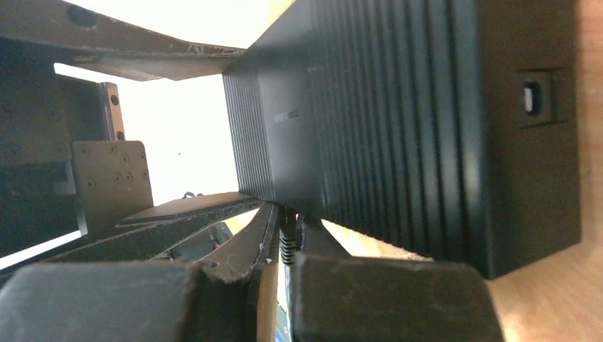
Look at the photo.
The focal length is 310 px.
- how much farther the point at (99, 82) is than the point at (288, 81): 0.056 meters
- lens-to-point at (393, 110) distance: 0.064 meters
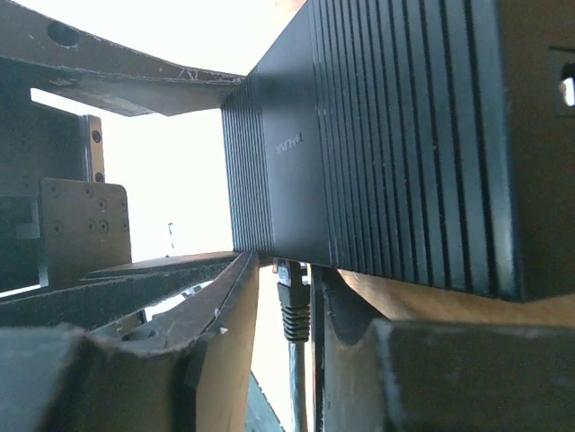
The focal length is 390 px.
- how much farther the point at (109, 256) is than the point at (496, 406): 0.143 meters
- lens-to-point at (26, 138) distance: 0.137 meters
